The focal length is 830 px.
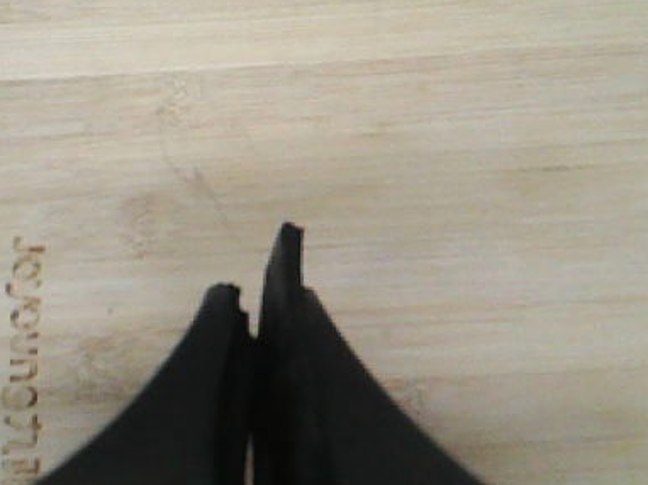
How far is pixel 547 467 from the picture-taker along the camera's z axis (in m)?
0.227

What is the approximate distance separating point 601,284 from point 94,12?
16.6 centimetres

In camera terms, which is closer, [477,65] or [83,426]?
[83,426]

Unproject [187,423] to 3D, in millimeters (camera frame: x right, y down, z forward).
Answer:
(-14, 18, 84)

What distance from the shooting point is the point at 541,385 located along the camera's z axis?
0.231m

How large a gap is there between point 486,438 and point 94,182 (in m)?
0.127

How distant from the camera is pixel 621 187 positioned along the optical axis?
0.243 metres

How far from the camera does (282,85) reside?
0.796 feet

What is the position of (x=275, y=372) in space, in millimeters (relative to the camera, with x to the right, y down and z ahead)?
(-6, 17, 111)

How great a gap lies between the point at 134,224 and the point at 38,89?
0.051 meters

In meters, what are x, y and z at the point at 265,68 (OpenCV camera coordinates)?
(-0.017, -0.052, 0.243)

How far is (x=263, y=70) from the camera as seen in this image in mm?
243

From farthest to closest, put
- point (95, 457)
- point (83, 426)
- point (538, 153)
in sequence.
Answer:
point (538, 153), point (83, 426), point (95, 457)

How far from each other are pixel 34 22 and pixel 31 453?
0.123m

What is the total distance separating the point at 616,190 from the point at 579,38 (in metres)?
0.047

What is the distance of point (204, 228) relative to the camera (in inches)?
9.21

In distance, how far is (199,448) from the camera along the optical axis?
0.079 meters

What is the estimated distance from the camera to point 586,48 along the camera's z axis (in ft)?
0.820

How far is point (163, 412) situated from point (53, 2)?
0.192m

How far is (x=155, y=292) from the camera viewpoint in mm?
230

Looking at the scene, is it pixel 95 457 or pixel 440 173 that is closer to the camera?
pixel 95 457

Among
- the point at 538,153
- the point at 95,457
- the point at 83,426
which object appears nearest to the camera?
the point at 95,457
